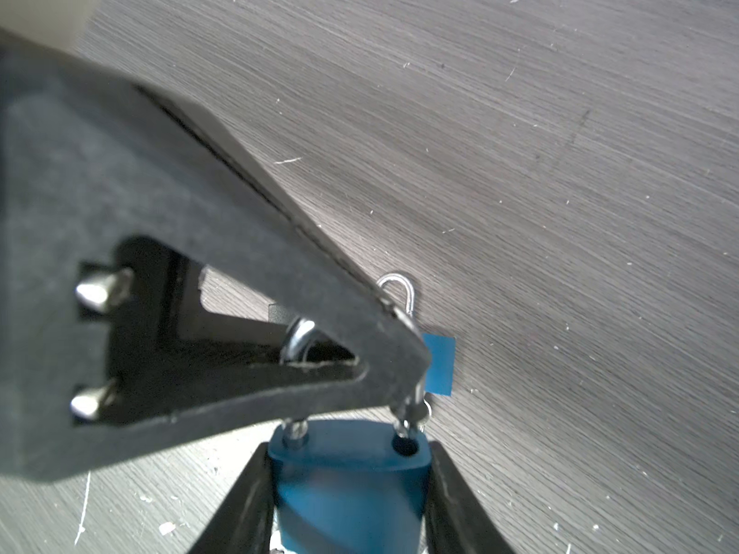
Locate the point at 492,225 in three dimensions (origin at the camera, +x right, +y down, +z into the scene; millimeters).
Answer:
(88, -34, 232)

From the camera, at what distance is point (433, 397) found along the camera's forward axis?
21.1cm

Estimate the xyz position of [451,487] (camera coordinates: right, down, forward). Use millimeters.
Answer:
(18, 45, 71)

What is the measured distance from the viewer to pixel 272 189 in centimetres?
5.7

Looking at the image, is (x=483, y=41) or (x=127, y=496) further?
(x=483, y=41)

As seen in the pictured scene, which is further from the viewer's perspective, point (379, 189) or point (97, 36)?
point (97, 36)

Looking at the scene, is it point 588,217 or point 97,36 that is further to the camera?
point 97,36

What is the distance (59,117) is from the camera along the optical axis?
0.117 feet

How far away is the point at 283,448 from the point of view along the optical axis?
8.4 centimetres

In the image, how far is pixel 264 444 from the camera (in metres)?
0.087

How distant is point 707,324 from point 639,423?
0.073m

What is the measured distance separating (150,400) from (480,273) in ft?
0.680

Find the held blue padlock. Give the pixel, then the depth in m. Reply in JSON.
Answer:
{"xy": [346, 474], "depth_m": 0.079}

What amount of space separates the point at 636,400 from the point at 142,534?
340 millimetres

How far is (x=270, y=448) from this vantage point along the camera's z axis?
8.4 cm

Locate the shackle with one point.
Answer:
(301, 342)

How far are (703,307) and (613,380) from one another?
0.233 ft

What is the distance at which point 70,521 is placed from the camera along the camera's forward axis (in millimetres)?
214

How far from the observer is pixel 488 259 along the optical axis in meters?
0.227
